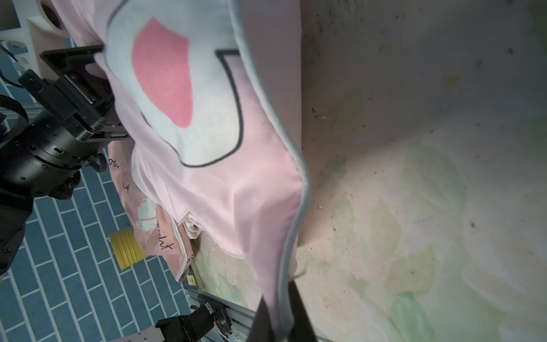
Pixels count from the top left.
Operator: How much further from the lens than the spot at pixel (407,282) is the spot at pixel (176,285) in meters?
Robot: 0.612 metres
Operator: Assess if the spot at pixel (190,278) is at a larger distance from the camera than the spot at pixel (495,175). (Y/N)
Robot: Y
Operator: Looking at this photo, what's the depth of the spot at pixel (156,288) in meters?
Robot: 0.718 metres
Operator: Depth estimate for the spot at pixel (479,284), please. Measure in meters.
Robot: 0.119 metres
Operator: At what distance from the camera does the spot at pixel (424,169) appear in meters?
Robot: 0.124 metres
Operator: How far would I have to move to get from the spot at pixel (176,285) to the spot at pixel (424,169) in a straight line in meters?
Robot: 0.902 metres
